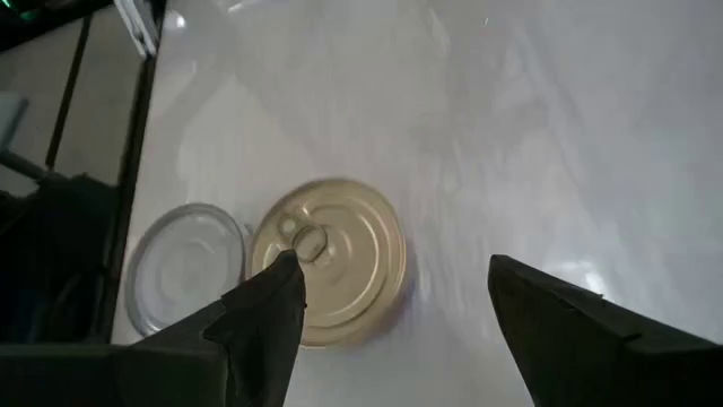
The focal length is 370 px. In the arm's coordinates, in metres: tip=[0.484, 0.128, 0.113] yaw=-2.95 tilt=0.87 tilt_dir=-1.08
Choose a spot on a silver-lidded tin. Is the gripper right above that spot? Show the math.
Silver-lidded tin: at (185, 269)
Spot straight below the gripper: (448, 319)
Offset right in the image ≈ -0.148 m
Offset up in the image ≈ 0.030 m
Image right, in the arm's axes = (cos(yaw), sin(yaw)) = (cos(-2.95), sin(-2.95)) = (-0.982, -0.190)
Image up, in the arm's axes = (-sin(yaw), cos(yaw)) = (0.190, -0.982)
Move = offset right × image right + offset up × image up = -0.148 × (-0.982, -0.190) + 0.030 × (0.190, -0.982) = (0.151, -0.001) m
Target = tip + move = (0.484, 0.128) + (0.151, -0.001) = (0.635, 0.127) m
Length of the move = √(0.151² + (-0.001)²) = 0.151 m
Lined up (within 0.02 m)? 0.151 ≥ 0.02, so no
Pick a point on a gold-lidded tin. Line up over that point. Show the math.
Gold-lidded tin: at (333, 260)
Spot straight below the gripper: (448, 319)
Offset right in the image ≈ -0.047 m
Offset up in the image ≈ 0.023 m
Image right, in the arm's axes = (cos(yaw), sin(yaw)) = (cos(-2.95), sin(-2.95)) = (-0.982, -0.190)
Image up, in the arm's axes = (-sin(yaw), cos(yaw)) = (0.190, -0.982)
Move = offset right × image right + offset up × image up = -0.047 × (-0.982, -0.190) + 0.023 × (0.190, -0.982) = (0.051, -0.014) m
Target = tip + move = (0.484, 0.128) + (0.051, -0.014) = (0.535, 0.114) m
Length of the move = √(0.051² + (-0.014)²) = 0.053 m
Lined up to begin with (within 0.02 m)? 0.053 ≥ 0.02, so no
